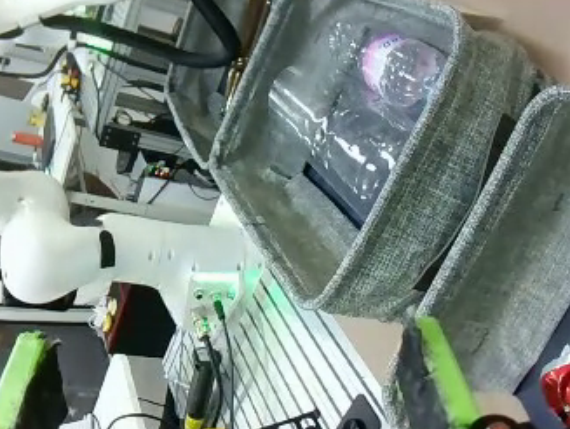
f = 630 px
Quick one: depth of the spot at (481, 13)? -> 0.473 m
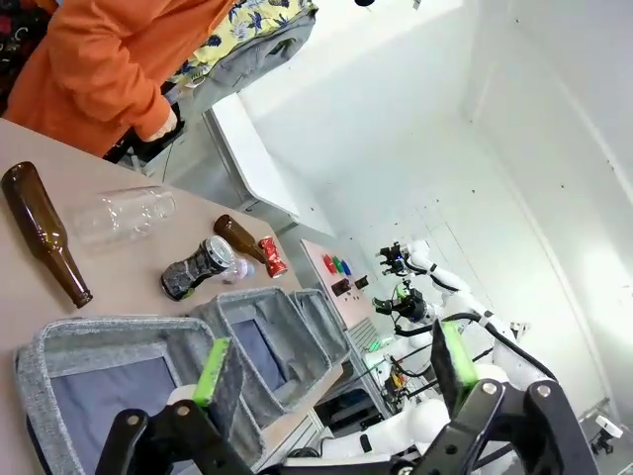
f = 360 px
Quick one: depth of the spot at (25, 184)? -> 0.323 m
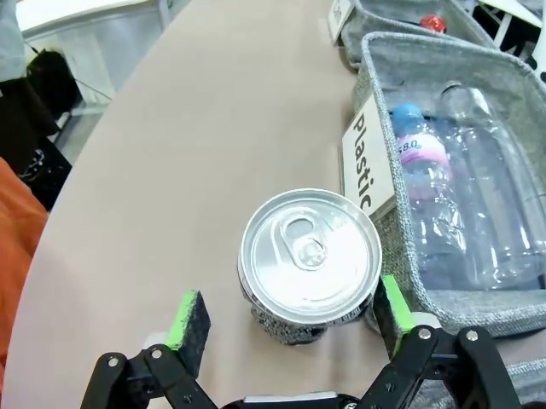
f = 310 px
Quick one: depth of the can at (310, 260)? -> 0.113 m
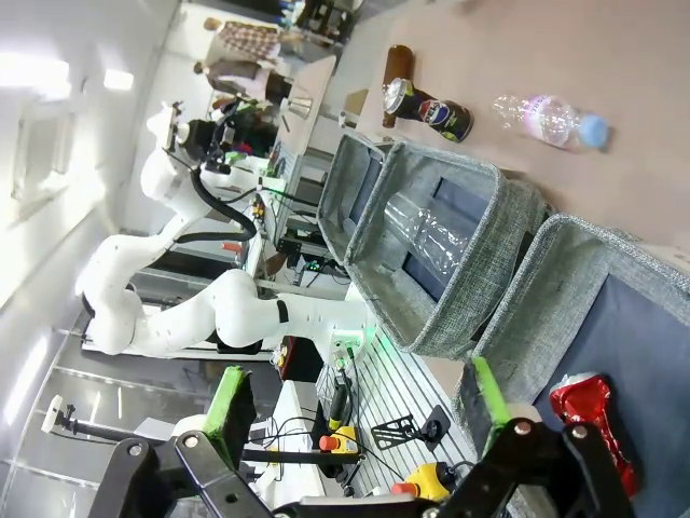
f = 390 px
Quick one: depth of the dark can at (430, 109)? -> 0.543 m
